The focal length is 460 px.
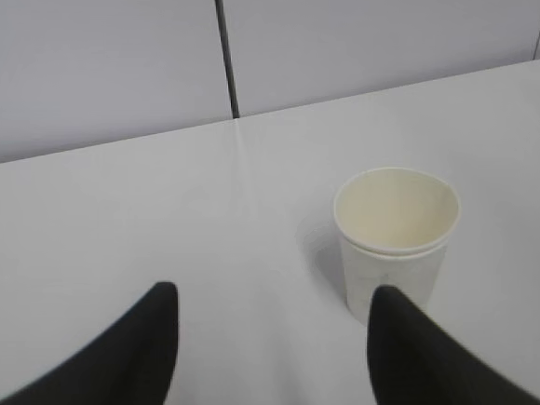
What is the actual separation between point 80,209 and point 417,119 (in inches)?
13.69

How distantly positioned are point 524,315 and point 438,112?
0.260 m

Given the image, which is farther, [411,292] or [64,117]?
[64,117]

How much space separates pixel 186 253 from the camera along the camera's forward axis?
1.193ft

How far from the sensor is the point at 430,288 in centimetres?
27.5

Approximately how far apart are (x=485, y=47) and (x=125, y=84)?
1.398 ft

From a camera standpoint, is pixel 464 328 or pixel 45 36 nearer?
pixel 464 328

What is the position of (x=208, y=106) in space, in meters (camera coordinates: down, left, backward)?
(-0.110, 0.071, -0.520)

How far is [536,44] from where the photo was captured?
1.860ft

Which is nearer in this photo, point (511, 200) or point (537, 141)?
point (511, 200)

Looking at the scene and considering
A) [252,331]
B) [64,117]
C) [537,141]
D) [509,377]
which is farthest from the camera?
[64,117]

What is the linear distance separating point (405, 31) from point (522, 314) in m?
0.347

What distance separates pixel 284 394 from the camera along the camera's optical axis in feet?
0.879

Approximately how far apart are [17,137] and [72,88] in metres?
0.086

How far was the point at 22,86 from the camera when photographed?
1.523ft

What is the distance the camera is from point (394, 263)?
0.240 meters

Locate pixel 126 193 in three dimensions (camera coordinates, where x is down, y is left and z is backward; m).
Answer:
(-0.009, 0.136, -0.434)

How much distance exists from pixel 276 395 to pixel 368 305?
0.074 metres

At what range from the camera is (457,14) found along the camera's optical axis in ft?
1.705

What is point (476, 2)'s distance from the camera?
1.692 feet

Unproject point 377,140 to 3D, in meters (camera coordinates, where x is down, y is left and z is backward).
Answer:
(-0.063, -0.109, -0.461)

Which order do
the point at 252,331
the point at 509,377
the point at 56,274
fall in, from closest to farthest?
the point at 509,377 → the point at 252,331 → the point at 56,274

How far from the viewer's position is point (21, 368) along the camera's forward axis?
0.298 meters
